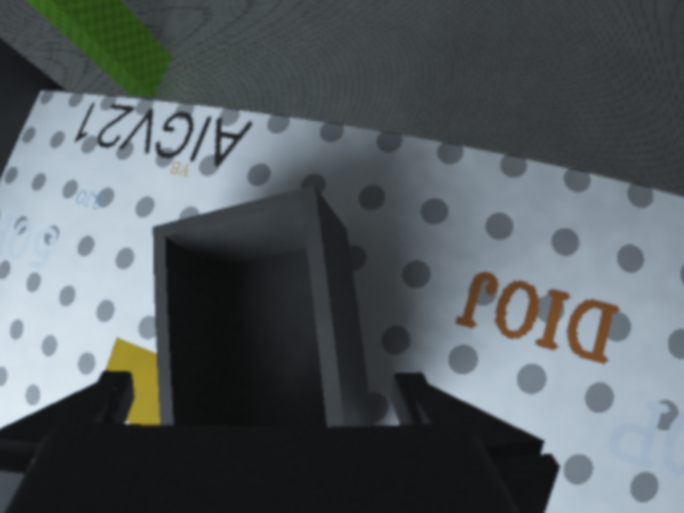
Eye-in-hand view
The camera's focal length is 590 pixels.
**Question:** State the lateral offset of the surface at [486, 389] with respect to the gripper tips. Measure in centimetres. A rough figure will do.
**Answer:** right 9cm

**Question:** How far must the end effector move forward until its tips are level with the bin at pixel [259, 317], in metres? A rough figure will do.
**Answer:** 0.11m

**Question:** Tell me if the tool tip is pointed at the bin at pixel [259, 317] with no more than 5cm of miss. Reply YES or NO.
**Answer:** YES

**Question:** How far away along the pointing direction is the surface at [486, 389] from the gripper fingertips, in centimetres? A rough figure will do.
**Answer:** 6cm

